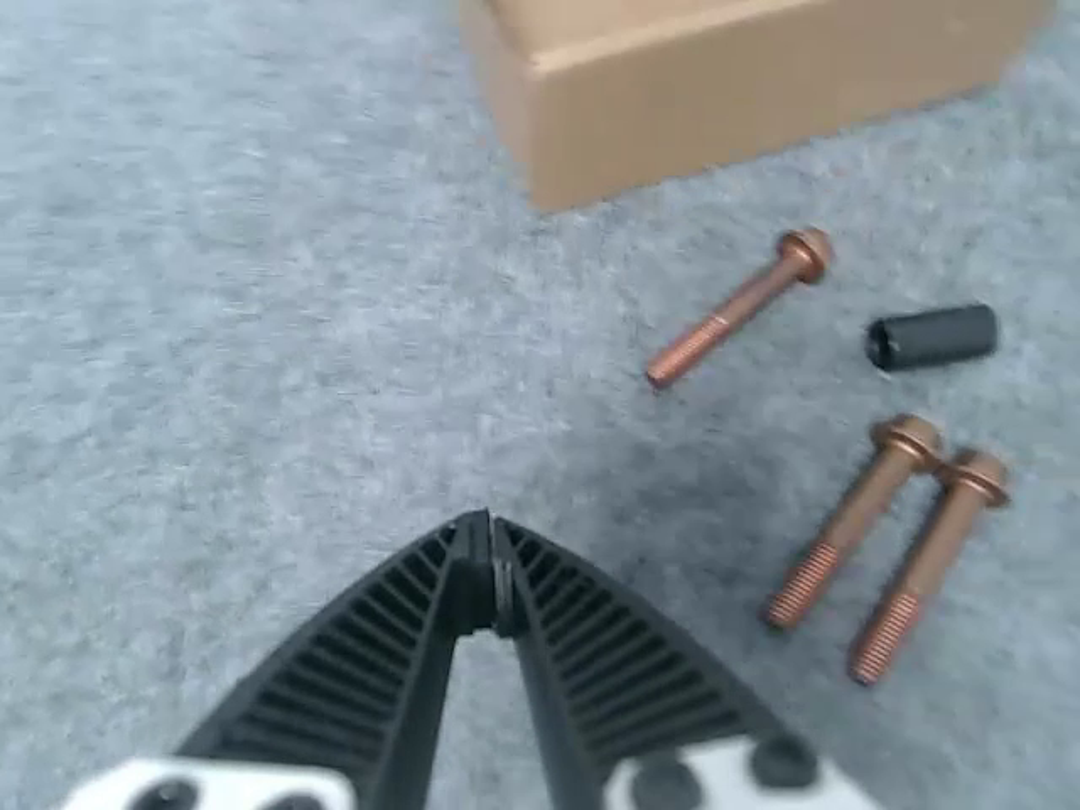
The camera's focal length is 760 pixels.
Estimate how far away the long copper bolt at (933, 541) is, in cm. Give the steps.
True size ≈ 6.9 cm
Opposite edges: (853, 655), (992, 458)
Size in pixels = √((992 - 853)² + (655 - 458)²) = 241 px
Distance from the camera = focal length · true size / size in pixels = 760 · 6.9 / 241 = 21.8 cm
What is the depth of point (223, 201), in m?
0.281
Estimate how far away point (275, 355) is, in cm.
25.5
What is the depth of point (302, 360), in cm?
25.5
